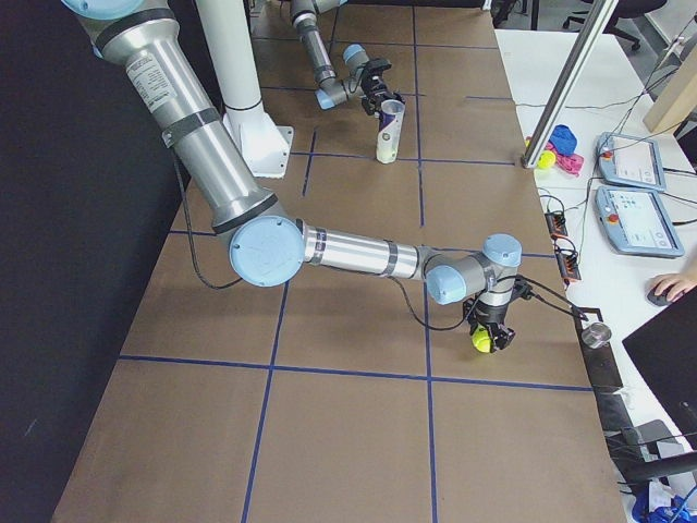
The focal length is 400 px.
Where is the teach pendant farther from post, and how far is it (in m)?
(636, 222), 1.420 m
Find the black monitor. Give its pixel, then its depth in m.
(667, 349), 0.877 m
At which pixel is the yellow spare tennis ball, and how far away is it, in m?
(548, 160), 1.548 m
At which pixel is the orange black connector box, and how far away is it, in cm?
(555, 220), 138.3 cm
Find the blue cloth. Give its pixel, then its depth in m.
(562, 137), 1.683 m
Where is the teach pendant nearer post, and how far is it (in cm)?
(636, 162), 184.6 cm
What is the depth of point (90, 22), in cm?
52.2
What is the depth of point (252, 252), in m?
0.613
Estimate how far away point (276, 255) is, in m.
0.610
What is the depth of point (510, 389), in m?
0.993
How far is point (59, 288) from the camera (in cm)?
92.0
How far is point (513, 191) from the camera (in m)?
1.383
